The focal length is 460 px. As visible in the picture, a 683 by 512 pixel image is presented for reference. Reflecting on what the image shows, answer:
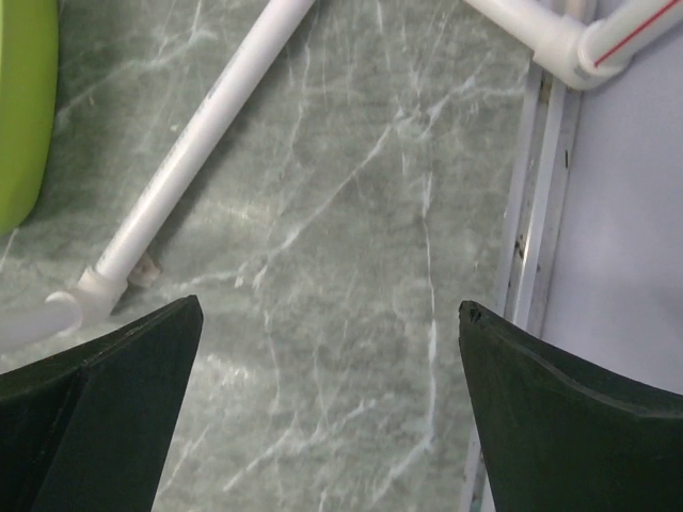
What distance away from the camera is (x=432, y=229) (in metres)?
0.345

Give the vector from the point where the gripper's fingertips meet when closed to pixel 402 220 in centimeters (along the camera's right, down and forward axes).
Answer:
(5.1, -4.5, 19.8)

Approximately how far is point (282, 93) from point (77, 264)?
228 mm

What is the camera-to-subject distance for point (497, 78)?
329 millimetres

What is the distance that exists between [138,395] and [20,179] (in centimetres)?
32.7

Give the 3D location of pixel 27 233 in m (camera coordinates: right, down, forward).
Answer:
(-0.274, -0.020, 0.402)

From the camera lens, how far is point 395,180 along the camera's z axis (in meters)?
0.346

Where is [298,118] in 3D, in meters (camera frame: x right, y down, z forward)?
(-0.033, -0.105, 0.355)

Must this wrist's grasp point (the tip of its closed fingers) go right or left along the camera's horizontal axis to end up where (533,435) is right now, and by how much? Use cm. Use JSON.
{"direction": "right", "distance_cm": 4.3}

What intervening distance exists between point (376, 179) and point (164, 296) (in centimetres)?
19.8

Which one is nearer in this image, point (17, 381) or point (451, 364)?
point (17, 381)

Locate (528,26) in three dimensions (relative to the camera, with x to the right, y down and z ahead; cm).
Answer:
(12.5, -15.3, 30.4)

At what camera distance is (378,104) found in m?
0.344

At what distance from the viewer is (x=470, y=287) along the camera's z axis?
344 millimetres

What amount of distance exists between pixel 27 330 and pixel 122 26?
248 mm

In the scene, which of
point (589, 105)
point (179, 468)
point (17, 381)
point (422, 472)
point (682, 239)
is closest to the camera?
point (17, 381)

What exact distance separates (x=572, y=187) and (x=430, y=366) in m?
0.169

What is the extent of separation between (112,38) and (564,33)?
0.342 metres

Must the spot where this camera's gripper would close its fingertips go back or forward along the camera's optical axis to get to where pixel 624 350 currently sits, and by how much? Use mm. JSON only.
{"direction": "forward", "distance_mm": 82}

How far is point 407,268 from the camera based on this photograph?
1.148ft

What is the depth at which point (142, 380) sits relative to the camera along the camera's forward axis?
110mm

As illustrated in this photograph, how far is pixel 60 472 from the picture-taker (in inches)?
3.10

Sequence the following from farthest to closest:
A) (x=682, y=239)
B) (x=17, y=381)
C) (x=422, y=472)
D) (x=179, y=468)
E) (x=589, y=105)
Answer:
(x=179, y=468)
(x=422, y=472)
(x=589, y=105)
(x=682, y=239)
(x=17, y=381)

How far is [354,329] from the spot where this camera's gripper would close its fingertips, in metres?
0.215

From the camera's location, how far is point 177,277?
381 mm

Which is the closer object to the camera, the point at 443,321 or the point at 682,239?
the point at 682,239

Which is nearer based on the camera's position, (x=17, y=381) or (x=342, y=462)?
(x=17, y=381)
